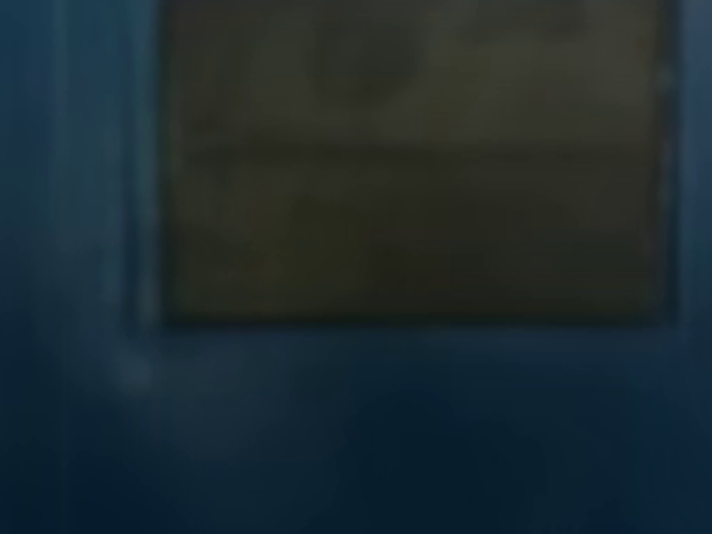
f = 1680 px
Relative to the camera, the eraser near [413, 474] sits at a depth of 9.6 centimeters.
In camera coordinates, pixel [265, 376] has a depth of 9.6 centimeters.
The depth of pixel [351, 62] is 9.5 centimeters.
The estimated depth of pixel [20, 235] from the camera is 9.6 centimeters.
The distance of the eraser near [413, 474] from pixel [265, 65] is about 2.5 centimeters.
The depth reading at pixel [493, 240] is 9.5 centimeters.
